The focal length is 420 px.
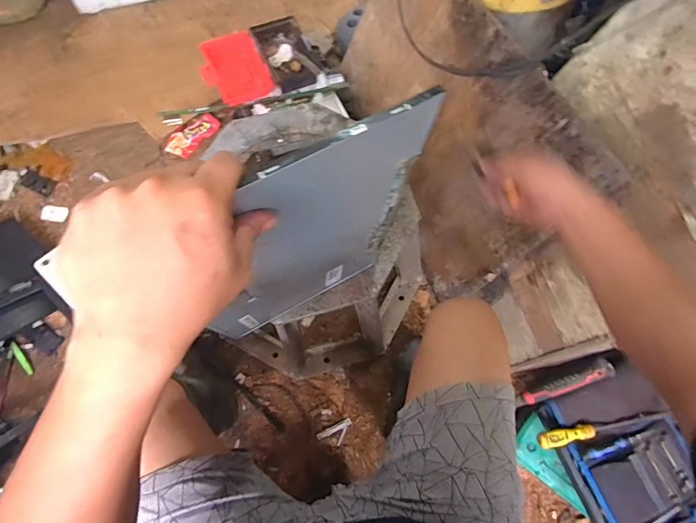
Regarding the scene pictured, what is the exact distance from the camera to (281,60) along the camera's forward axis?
110.1 centimetres

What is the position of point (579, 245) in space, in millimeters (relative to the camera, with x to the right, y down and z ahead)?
(257, -17, 462)

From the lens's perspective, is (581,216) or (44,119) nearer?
(581,216)

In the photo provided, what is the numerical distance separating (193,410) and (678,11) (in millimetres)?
879

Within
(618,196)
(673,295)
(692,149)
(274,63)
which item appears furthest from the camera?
(274,63)

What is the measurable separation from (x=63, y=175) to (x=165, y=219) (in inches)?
44.92

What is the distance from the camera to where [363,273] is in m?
0.676

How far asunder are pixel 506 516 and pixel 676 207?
0.476m

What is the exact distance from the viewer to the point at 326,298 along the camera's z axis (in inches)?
26.21

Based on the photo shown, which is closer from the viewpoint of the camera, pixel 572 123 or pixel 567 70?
pixel 572 123

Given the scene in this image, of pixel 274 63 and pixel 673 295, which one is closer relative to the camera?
pixel 673 295

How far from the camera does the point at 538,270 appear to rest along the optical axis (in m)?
0.804

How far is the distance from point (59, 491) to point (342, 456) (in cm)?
76.9

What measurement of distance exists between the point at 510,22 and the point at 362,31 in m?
0.397

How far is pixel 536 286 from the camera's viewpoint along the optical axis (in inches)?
31.87

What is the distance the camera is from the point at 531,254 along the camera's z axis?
0.821m

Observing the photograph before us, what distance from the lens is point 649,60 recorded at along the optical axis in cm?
62.6

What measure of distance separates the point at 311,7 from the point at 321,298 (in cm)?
111.7

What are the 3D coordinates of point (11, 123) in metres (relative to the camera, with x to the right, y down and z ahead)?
(-0.906, -0.371, 1.122)

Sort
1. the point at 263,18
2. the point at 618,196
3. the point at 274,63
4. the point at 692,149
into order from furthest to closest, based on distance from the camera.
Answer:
the point at 263,18 → the point at 274,63 → the point at 618,196 → the point at 692,149

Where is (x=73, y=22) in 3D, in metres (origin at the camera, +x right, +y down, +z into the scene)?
(-0.814, -0.708, 1.237)

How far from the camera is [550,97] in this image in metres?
0.693

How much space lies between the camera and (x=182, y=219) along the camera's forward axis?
8.37 inches
